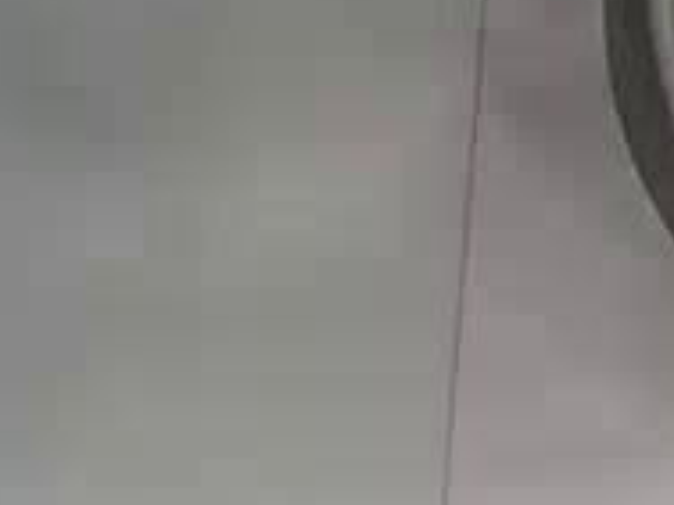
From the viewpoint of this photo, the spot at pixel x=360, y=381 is 359 mm away.
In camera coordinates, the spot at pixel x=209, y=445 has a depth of 380 mm.
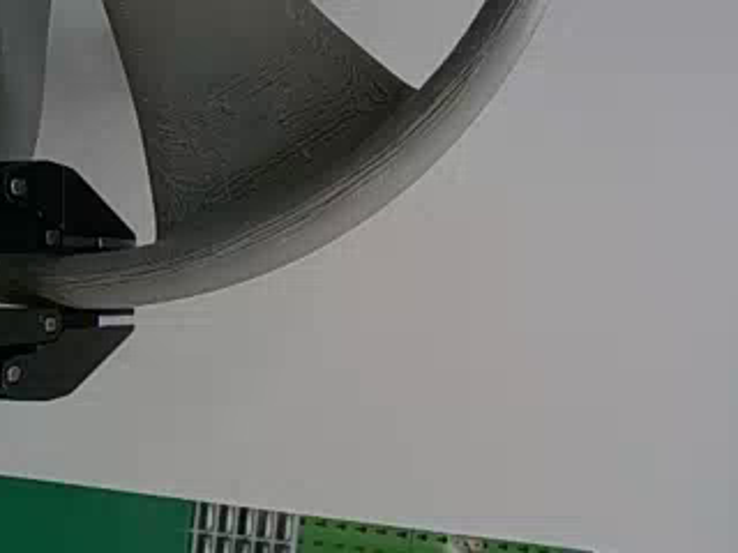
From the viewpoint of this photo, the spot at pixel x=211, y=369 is 315 mm away.
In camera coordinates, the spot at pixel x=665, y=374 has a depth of 327 mm.
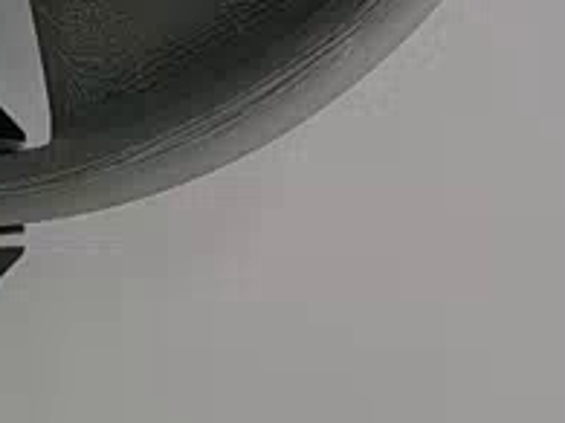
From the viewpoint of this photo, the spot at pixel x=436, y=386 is 250 mm away.
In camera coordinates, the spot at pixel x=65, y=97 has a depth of 135 mm.
